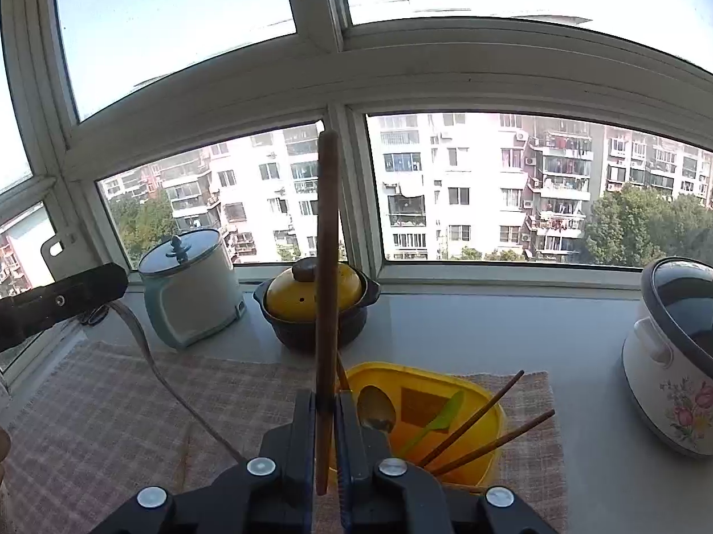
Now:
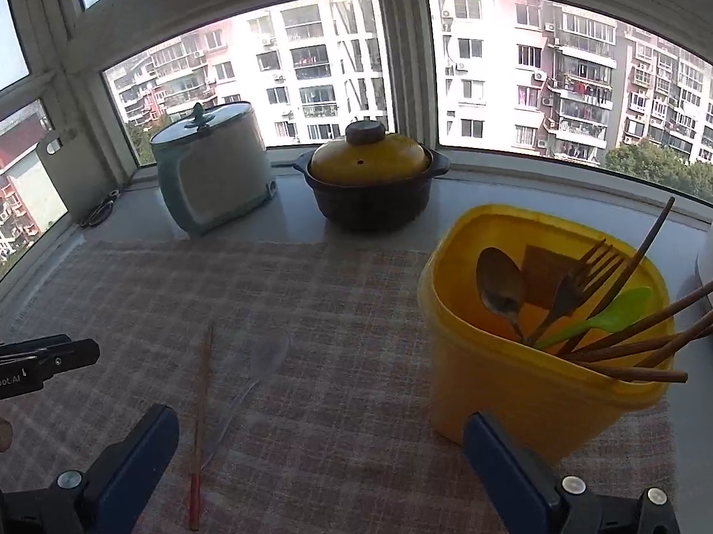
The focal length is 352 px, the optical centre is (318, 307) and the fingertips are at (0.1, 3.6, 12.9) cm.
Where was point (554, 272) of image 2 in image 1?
[427, 404]
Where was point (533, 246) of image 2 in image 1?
[406, 387]
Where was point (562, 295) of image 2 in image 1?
[430, 421]
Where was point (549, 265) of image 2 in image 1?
[422, 399]
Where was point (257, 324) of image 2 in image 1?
[222, 432]
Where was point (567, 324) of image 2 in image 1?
[435, 437]
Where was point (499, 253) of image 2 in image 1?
[378, 391]
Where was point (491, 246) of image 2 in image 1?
[373, 387]
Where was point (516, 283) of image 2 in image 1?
[389, 411]
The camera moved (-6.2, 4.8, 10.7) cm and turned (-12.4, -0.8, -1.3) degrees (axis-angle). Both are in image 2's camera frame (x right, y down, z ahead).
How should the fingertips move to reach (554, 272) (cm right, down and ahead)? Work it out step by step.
Match in image 1: (427, 404)
Lens distortion: too large to triangulate
Estimated depth ≈ 19.9 cm
Right of the camera ≈ 16.0 cm
Down from the camera ≈ -2.3 cm
Offset = (right, down, depth) - fingertips = (16.0, -2.3, 19.9) - (0.1, 3.6, 12.9) = (15.9, -5.9, 7.0) cm
Between the fingers? no
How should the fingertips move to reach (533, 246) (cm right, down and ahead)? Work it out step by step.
Match in image 1: (406, 387)
Lens distortion: too large to triangulate
Estimated depth ≈ 19.8 cm
Right of the camera ≈ 14.2 cm
Down from the camera ≈ -4.0 cm
Offset = (right, down, depth) - fingertips = (14.2, -4.0, 19.8) - (0.1, 3.6, 12.9) = (14.1, -7.6, 6.9) cm
Between the fingers? no
